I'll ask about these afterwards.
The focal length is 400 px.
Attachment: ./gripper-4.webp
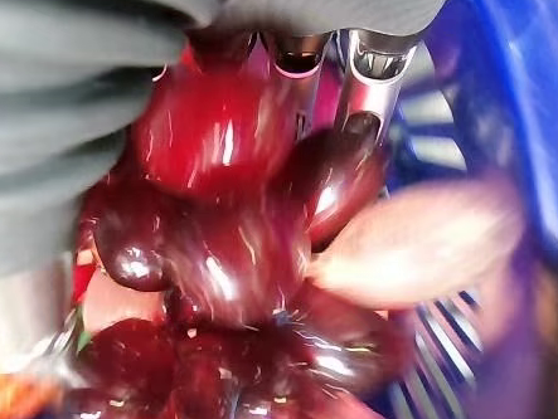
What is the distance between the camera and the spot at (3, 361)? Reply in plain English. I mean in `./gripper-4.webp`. It's about 78 millimeters away.
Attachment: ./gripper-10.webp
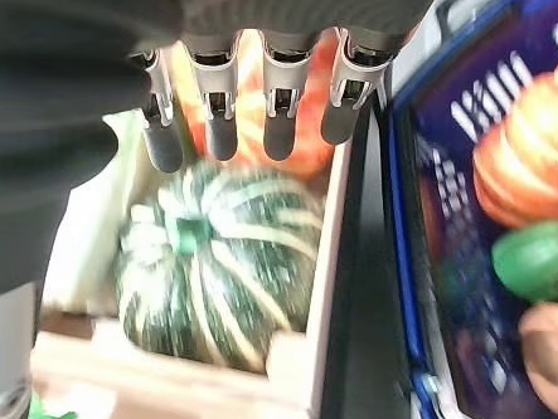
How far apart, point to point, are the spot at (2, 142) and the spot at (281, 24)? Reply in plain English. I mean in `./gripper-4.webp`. Somewhere around 53 millimeters.
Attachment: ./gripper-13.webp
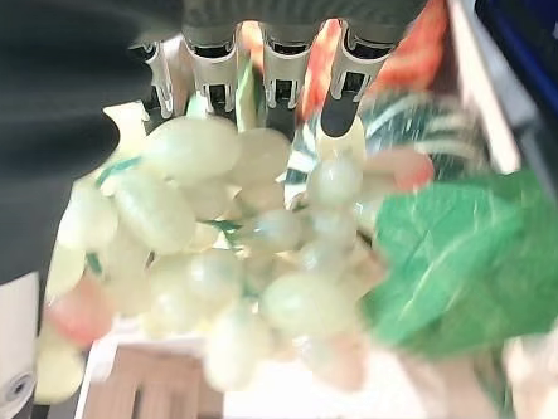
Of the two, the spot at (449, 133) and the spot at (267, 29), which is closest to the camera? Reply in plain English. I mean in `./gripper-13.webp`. Going with the spot at (267, 29).
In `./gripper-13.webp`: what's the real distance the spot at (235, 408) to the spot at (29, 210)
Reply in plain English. Just about 449 millimeters.
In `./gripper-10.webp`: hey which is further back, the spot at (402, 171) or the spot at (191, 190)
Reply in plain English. I think the spot at (402, 171).
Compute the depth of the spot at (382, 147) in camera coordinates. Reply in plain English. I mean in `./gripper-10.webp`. Around 468 millimeters.
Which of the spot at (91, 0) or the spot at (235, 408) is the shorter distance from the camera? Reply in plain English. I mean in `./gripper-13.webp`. The spot at (91, 0).
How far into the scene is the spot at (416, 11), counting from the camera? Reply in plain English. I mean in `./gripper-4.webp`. Somewhere near 85 millimeters.
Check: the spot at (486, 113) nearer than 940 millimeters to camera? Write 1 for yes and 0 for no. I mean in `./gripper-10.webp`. 1
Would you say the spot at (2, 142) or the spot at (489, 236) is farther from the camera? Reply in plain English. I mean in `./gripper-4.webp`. It would be the spot at (489, 236).
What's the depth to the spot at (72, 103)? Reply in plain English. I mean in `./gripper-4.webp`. About 52 millimeters.
